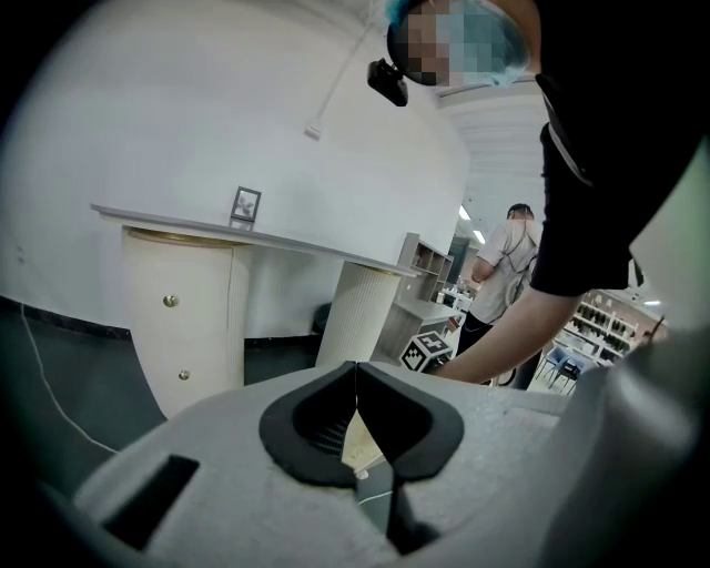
the depth at the spot at <229, 186>? Round it. Answer: 0.60m
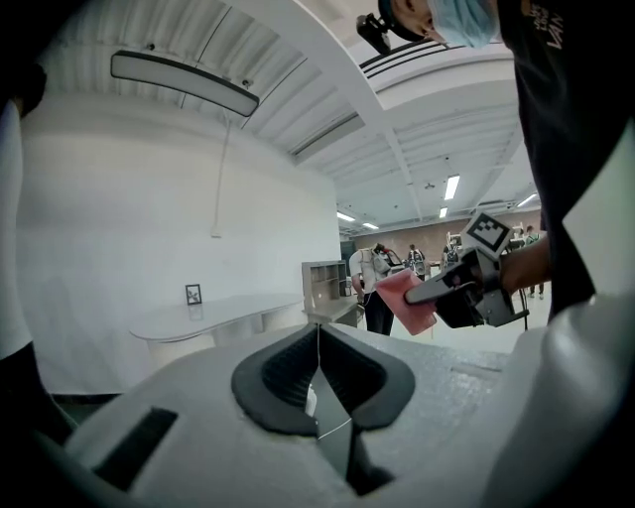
the depth at the spot at <279, 169>? Round it. Answer: 1.79m
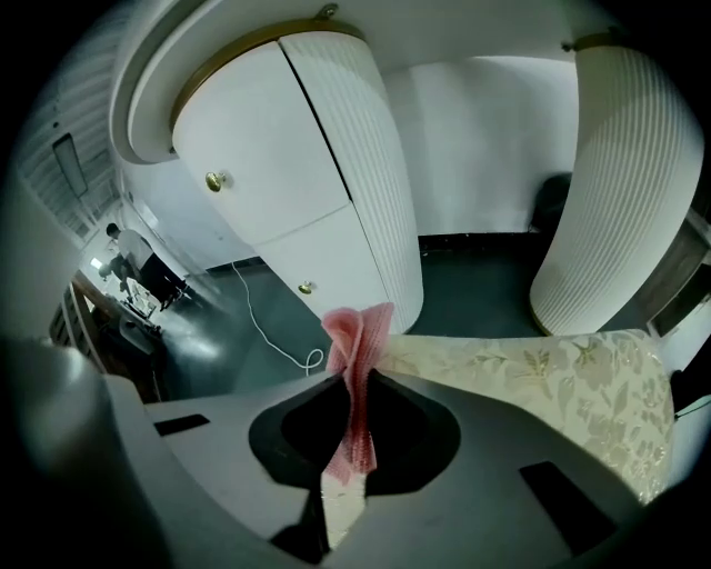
the depth at the spot at <386, 297>? Round it. Answer: 0.38m
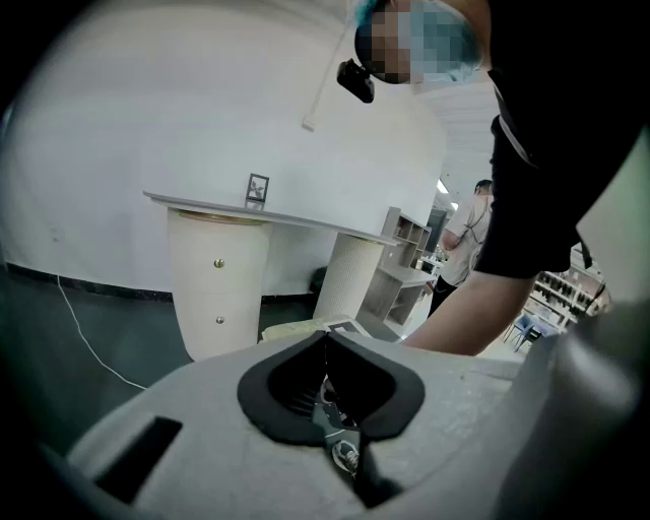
the depth at the spot at <219, 251>? Round it. Answer: 0.38m
